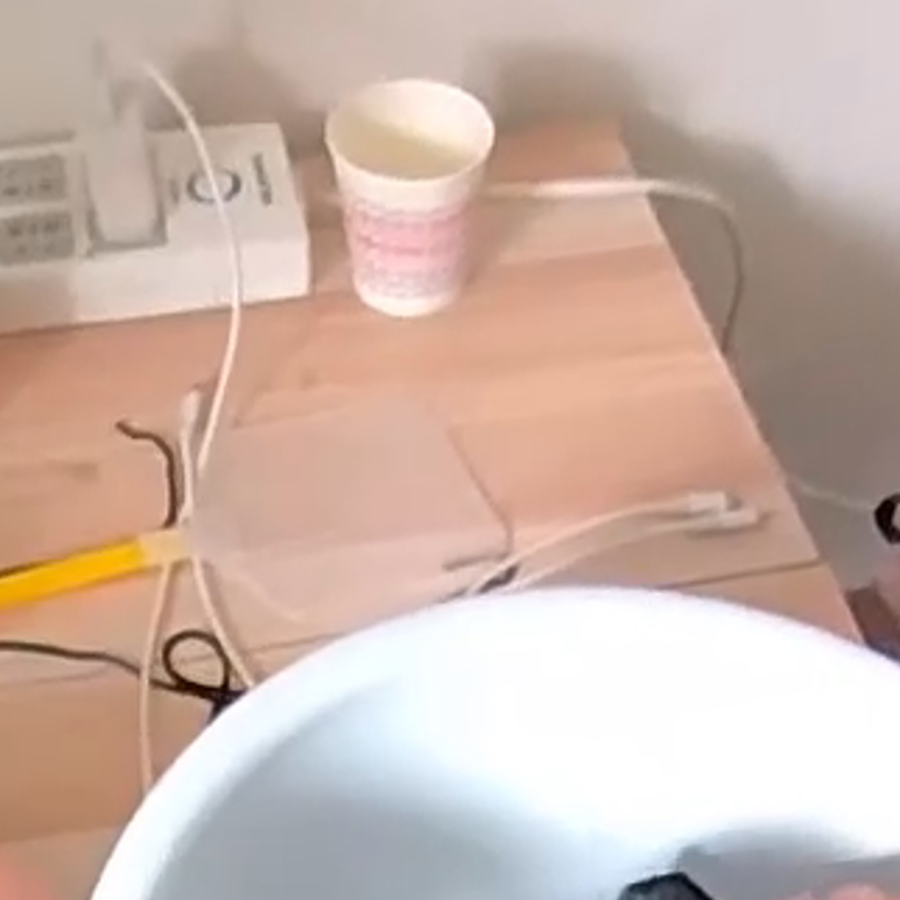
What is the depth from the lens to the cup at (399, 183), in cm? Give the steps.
Edge pixels: (408, 78), (408, 318)
True size across the line of sight: about 10.6 cm
Size in pixels = 318 - 78 = 240 px
Focal length: about 1590 px
Depth = focal length * true size / size in pixels = 1590 * 10.6 / 240 = 70.2 cm
